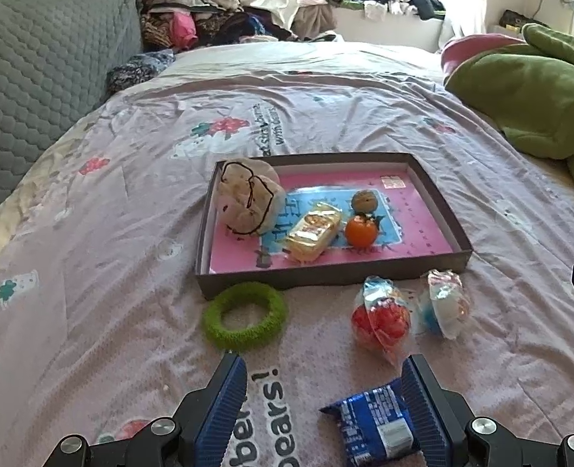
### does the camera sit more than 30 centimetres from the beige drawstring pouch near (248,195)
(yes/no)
yes

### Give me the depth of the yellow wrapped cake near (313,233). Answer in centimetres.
35.2 centimetres

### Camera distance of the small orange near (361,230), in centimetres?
35.3 centimetres

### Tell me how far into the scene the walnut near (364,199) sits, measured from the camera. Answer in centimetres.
39.5 centimetres

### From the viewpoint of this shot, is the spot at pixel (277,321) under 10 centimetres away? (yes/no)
no

